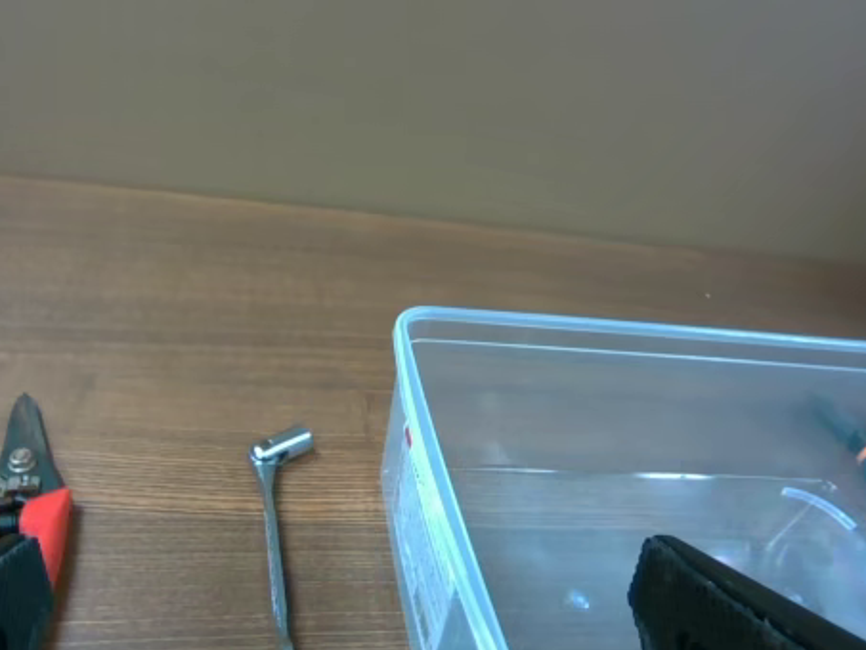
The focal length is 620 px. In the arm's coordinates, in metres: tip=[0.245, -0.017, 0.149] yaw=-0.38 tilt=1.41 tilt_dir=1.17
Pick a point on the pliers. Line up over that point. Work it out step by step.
Pliers: pixel (20, 503)
Spot straight below the gripper: below the image
Gap right in the image ≈ -0.122 m
Gap up in the image ≈ 0.125 m
Image right, in the arm's axes = (cos(yaw), sin(yaw)) = (cos(-0.38), sin(-0.38)) = (0.929, -0.371)
Image up, in the arm's axes = (-sin(yaw), cos(yaw)) = (0.371, 0.929)
Move = gap right × image right + gap up × image up = -0.122 × (0.929, -0.371) + 0.125 × (0.371, 0.929) = (-0.067, 0.161) m
New position = tip + move = (0.245, -0.017) + (-0.067, 0.161) = (0.178, 0.144) m
Distance to move = √((-0.067)² + 0.161²) = 0.174 m
Lined up already (within 0.02 m)? 0.174 ≥ 0.02, so no
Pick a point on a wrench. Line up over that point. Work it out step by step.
Wrench: pixel (291, 442)
Spot straight below the gripper: below the image
Gap right in the image ≈ -0.005 m
Gap up in the image ≈ 0.180 m
Image right, in the arm's axes = (cos(yaw), sin(yaw)) = (cos(-0.38), sin(-0.38)) = (0.929, -0.371)
Image up, in the arm's axes = (-sin(yaw), cos(yaw)) = (0.371, 0.929)
Move = gap right × image right + gap up × image up = -0.005 × (0.929, -0.371) + 0.180 × (0.371, 0.929) = (0.062, 0.169) m
New position = tip + move = (0.245, -0.017) + (0.062, 0.169) = (0.307, 0.152) m
Distance to move = √(0.062² + 0.169²) = 0.180 m
Lined up already (within 0.02 m)? 0.180 ≥ 0.02, so no
